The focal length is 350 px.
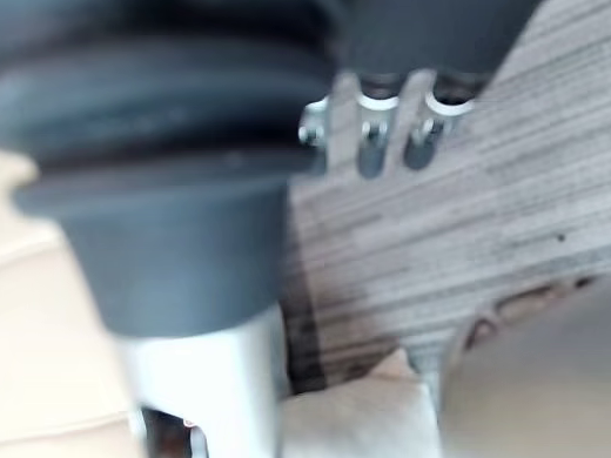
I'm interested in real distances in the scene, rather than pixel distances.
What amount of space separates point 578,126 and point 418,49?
0.632 m

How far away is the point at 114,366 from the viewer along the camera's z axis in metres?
0.331

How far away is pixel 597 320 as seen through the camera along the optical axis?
6.93 inches

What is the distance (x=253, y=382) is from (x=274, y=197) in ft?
0.154

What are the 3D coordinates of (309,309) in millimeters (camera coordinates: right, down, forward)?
(8, 153, 661)

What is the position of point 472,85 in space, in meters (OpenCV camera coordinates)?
(0.045, -0.039, 0.098)

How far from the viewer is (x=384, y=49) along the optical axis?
0.222 ft

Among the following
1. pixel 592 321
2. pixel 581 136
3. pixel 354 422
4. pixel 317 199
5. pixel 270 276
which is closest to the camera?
pixel 270 276

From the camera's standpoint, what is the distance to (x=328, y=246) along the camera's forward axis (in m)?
0.673

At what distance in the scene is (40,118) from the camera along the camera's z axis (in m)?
0.053

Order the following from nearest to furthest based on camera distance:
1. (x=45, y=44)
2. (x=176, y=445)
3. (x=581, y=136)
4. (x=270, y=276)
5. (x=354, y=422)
1. (x=45, y=44)
2. (x=270, y=276)
3. (x=176, y=445)
4. (x=354, y=422)
5. (x=581, y=136)

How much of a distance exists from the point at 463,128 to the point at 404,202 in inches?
6.22

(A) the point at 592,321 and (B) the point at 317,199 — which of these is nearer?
(A) the point at 592,321

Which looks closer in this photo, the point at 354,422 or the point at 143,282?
the point at 143,282

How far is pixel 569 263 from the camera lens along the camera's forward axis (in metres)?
0.507

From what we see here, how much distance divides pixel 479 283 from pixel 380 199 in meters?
0.223

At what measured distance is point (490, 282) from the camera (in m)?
0.543

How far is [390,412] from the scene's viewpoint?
43.1cm

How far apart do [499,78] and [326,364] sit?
22.74 inches

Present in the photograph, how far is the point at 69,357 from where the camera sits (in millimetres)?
339

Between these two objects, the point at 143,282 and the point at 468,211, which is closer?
the point at 143,282

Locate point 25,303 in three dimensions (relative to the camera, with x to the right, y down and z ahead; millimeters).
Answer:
(-289, 77, 367)

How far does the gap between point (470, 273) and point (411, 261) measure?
9.4 centimetres
